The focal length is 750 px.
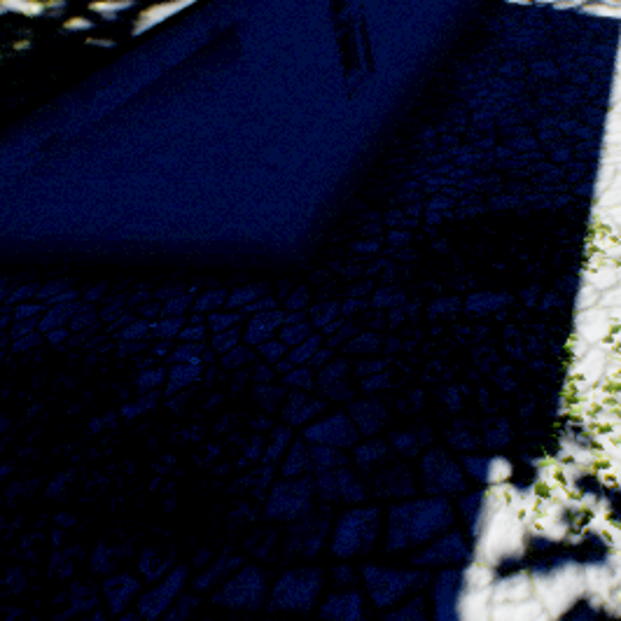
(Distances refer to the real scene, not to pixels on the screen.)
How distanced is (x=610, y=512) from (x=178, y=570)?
113 inches

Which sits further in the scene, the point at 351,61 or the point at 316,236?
the point at 351,61

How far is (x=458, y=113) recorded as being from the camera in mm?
10520

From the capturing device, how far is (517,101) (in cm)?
1041

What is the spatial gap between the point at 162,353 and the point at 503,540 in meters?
3.80

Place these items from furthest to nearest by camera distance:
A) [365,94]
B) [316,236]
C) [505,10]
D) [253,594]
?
[505,10]
[365,94]
[316,236]
[253,594]

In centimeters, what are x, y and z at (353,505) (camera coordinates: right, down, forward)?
(32, 136, 523)

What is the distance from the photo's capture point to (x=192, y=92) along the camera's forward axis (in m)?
7.14

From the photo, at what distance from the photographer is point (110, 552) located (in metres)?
5.45

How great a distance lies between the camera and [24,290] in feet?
29.6

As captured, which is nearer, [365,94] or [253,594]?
[253,594]

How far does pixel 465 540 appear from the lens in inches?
188

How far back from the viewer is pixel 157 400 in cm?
674

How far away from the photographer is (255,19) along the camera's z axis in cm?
684

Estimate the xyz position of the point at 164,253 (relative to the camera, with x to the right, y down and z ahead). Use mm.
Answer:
(-1606, -654, 8593)

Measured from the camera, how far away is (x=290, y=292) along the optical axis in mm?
7662

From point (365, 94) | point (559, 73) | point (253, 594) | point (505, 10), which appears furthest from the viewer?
point (505, 10)

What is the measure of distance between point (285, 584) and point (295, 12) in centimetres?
547

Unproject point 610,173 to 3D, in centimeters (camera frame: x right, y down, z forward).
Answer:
(341, -155, 814)

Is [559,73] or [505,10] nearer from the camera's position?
[559,73]

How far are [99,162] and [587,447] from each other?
5.72 metres

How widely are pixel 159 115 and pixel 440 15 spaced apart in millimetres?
6698

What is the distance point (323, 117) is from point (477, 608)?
5542 millimetres
